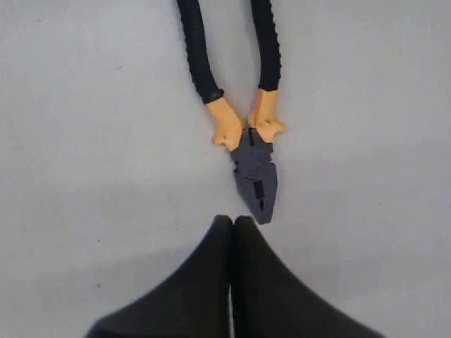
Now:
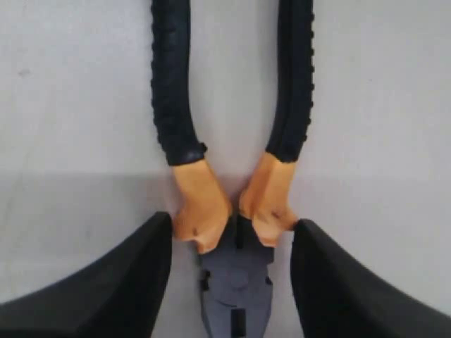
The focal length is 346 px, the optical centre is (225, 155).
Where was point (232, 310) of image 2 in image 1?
[254, 182]
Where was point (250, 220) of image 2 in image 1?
[255, 128]
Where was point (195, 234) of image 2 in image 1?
[225, 138]
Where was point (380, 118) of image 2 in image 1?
[330, 56]
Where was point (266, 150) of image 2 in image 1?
[258, 87]
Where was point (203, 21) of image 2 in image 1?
[209, 18]
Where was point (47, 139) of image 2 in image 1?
[137, 101]
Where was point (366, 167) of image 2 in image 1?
[327, 89]
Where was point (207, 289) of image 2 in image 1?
[238, 171]
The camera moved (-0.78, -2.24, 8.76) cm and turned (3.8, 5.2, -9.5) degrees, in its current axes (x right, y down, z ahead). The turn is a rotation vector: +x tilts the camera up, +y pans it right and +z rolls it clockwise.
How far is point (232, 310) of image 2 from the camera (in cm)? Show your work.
Match in image 1: (254, 182)
Lens distortion: small
Corrected for the turn = (254, 182) rotated by (-3.8, -5.2, 9.5) degrees = (216, 207)
Parallax in y = 207 - 310 = -103 px
Pixels from centre = 207 - 155 = 52 px
Depth = (focal length * move down - pixels from centre * move ahead) / parallax = (346 * (-2.24) - 52 * 8.76) / (-103) = (-775.04 - 455.52) / (-103) = -1230.56 / (-103) = 11.9 cm
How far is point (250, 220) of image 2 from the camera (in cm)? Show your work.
Match in image 1: (255, 128)
Lens distortion: small
Corrected for the turn = (255, 128) rotated by (-3.8, -5.2, 9.5) degrees = (226, 154)
Parallax in y = 154 - 220 = -66 px
Pixels from centre = 154 - 155 = -1 px
Depth = (focal length * move down - pixels from centre * move ahead) / parallax = (346 * (-2.24) - (-1) * 8.76) / (-66) = (-775.04 - (-8.76)) / (-66) = -766.28 / (-66) = 11.6 cm
